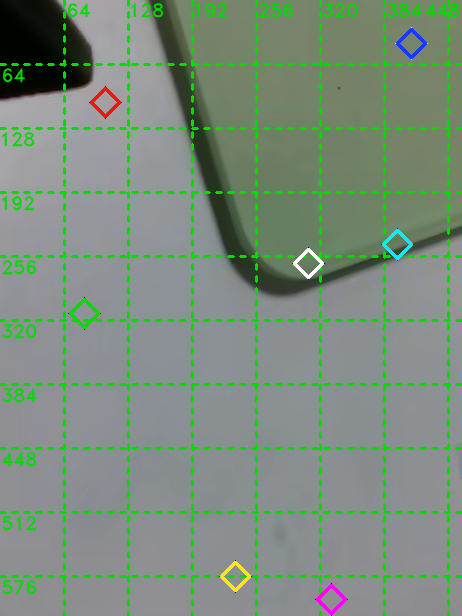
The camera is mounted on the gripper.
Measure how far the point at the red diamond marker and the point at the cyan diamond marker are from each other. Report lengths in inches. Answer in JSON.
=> {"estimate_in": 6.2}
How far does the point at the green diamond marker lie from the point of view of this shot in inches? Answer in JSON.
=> {"estimate_in": 14.2}
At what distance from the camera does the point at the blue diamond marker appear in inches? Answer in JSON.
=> {"estimate_in": 18.0}
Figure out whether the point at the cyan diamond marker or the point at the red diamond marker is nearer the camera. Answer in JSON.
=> {"estimate": "point at the red diamond marker"}
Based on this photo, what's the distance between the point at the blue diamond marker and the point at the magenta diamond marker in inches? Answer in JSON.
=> {"estimate_in": 11.2}
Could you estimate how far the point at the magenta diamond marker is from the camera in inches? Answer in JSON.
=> {"estimate_in": 16.0}
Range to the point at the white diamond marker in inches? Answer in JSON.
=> {"estimate_in": 16.3}
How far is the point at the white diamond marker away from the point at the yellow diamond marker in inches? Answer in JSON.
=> {"estimate_in": 5.9}
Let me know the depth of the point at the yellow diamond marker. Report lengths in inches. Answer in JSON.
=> {"estimate_in": 15.1}
